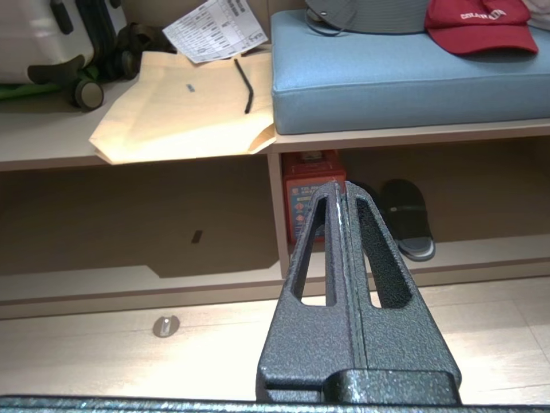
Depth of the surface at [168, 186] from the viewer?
44.3 inches

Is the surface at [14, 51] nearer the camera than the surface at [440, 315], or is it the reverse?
The surface at [14, 51]

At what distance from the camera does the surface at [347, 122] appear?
24.7 inches

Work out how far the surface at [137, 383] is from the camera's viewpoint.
30.2 inches

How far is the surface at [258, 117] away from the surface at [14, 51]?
17.0 inches

